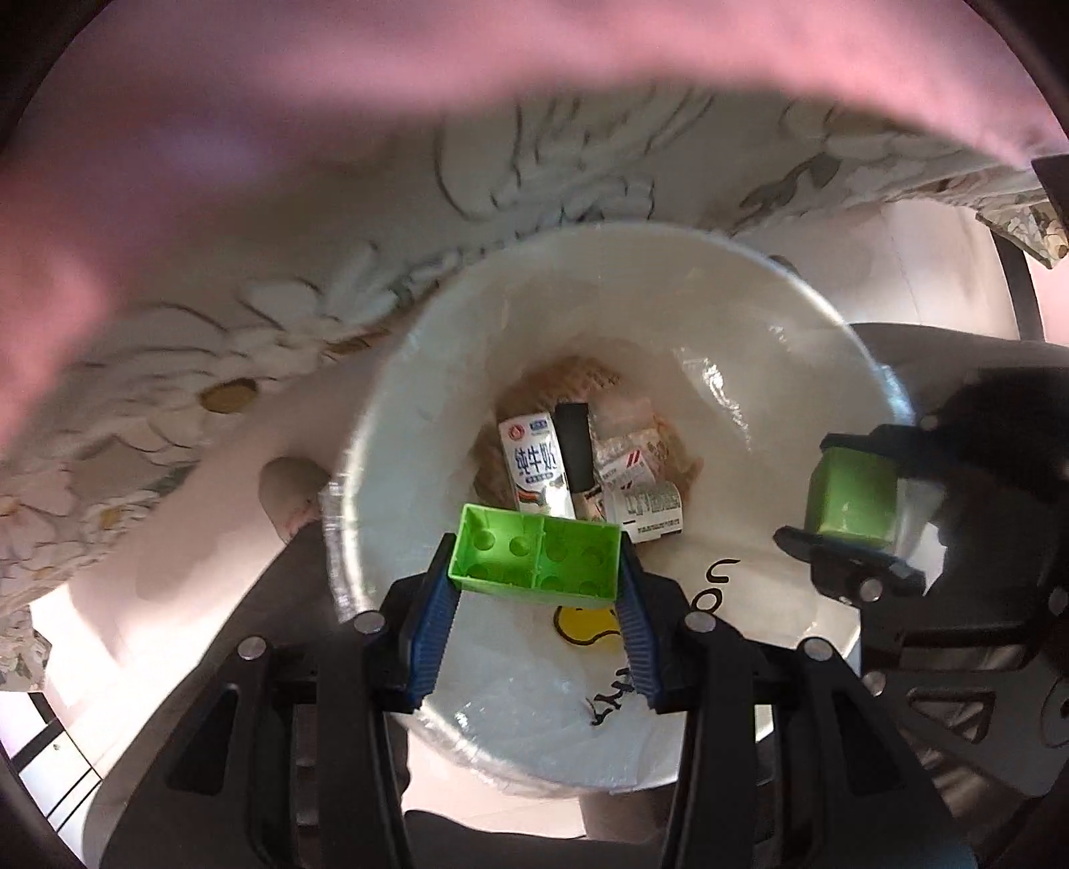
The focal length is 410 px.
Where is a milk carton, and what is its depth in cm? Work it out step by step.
Location: (530, 464)
Opposite edges: (509, 475), (563, 463)
Size in pixels = sqrt((563 - 509)^2 + (475 - 463)^2) = 55 px
Actual size ≈ 4.9 cm
Distance from the camera = focal length * actual size / size in pixels = 410 * 4.9 / 55 = 36.5 cm
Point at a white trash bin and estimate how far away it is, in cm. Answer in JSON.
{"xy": [467, 333], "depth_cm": 14.4}
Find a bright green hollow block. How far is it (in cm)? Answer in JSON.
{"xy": [534, 551], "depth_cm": 10.4}
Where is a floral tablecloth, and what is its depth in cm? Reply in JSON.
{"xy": [266, 321], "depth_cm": 7.0}
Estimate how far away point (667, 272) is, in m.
0.147
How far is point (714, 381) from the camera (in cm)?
22.6
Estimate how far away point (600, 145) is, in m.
0.077
